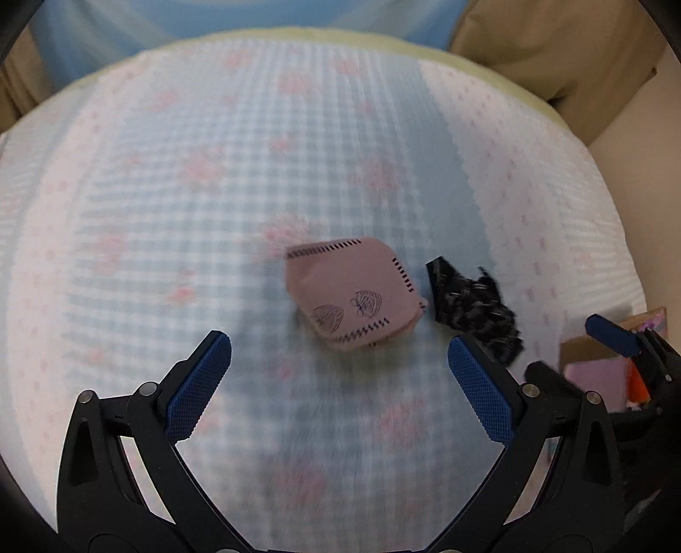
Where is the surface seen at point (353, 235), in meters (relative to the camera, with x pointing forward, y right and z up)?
(0.193, 0.010, 0.025)

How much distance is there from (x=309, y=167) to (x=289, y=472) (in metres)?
0.231

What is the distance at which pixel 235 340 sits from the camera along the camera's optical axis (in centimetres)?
15.1

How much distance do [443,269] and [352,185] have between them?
10.1 centimetres

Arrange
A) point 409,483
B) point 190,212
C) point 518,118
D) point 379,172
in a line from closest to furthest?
point 409,483, point 190,212, point 379,172, point 518,118

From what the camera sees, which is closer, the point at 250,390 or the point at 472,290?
the point at 250,390

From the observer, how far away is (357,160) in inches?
8.78

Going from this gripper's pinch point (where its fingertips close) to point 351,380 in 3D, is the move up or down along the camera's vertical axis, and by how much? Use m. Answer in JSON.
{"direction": "down", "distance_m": 0.036}

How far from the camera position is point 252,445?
12.7 centimetres

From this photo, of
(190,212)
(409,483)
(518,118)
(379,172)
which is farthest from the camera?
(518,118)

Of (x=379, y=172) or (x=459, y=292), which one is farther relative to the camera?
(x=379, y=172)

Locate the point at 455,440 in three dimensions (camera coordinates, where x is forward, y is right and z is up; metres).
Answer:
(0.151, 0.087, -0.129)

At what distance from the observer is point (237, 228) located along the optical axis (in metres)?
0.177

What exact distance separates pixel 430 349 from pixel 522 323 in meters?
0.109

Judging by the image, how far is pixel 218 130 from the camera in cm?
20.8

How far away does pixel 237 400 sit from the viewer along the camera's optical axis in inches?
5.38

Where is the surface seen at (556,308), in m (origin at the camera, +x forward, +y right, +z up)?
(0.214, 0.241, -0.043)

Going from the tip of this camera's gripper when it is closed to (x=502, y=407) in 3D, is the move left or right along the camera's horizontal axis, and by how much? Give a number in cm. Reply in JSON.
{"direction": "right", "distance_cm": 5.1}

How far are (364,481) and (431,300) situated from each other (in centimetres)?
14.1

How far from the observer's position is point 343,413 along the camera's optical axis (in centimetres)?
14.7

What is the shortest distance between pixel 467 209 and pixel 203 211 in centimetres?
23.6

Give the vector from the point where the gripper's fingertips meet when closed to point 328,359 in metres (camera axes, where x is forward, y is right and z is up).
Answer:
(0.029, -0.007, -0.023)

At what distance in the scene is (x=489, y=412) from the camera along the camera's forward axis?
0.222ft

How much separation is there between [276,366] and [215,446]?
0.229 feet

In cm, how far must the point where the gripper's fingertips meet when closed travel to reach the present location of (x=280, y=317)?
5.0

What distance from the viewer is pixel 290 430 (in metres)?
0.137
